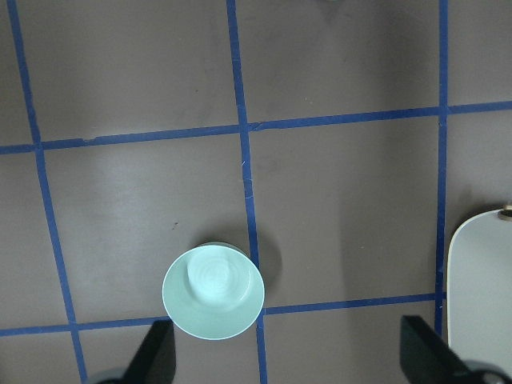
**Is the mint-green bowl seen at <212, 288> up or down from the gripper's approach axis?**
Down.

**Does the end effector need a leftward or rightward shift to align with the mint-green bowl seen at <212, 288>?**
Left.

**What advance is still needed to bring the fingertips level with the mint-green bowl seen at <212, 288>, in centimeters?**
31.0cm.

